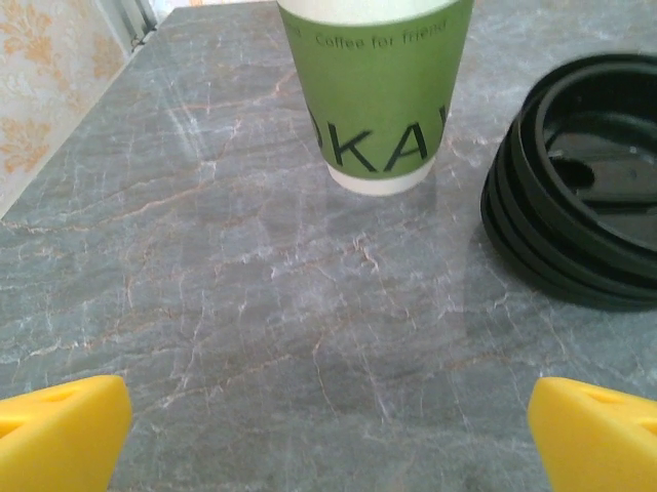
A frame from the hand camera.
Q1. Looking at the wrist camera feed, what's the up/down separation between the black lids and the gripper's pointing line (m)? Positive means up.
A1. 0.030

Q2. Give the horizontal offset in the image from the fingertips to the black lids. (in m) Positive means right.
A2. 0.076

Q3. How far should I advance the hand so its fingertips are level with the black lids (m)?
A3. 0.048

